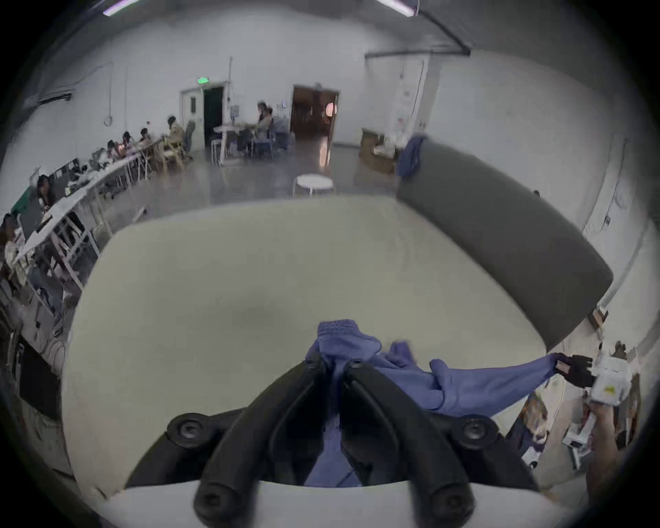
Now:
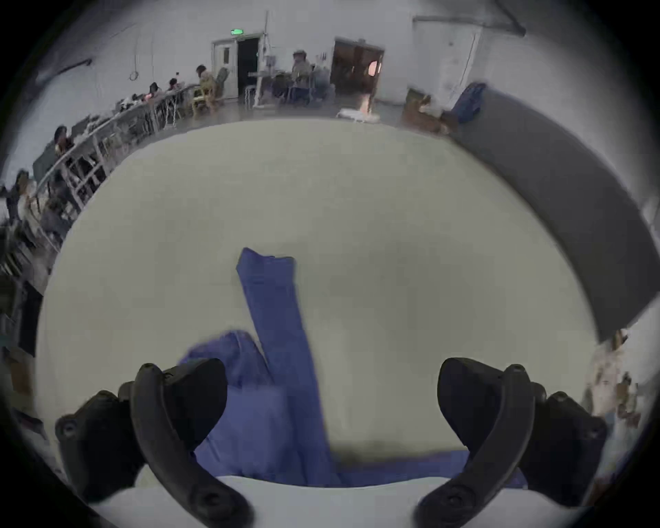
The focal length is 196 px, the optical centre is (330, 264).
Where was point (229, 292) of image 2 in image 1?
[246, 368]
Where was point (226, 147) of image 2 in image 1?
[211, 248]
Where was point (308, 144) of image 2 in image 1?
[273, 245]
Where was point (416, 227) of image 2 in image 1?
[346, 313]
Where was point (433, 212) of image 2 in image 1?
[360, 297]
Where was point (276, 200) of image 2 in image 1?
[259, 306]
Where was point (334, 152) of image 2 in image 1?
[293, 252]
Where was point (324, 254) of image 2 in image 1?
[292, 342]
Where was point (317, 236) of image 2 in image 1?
[286, 331]
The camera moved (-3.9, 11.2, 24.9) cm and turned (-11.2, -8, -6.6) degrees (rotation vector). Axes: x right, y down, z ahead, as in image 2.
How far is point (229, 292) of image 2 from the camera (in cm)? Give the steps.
In image 1: (246, 368)
Lens distortion: too large to triangulate
Depth: about 22.7 cm
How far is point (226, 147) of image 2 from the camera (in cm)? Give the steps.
In image 1: (211, 248)
Lens distortion: too large to triangulate
Depth: about 49.5 cm
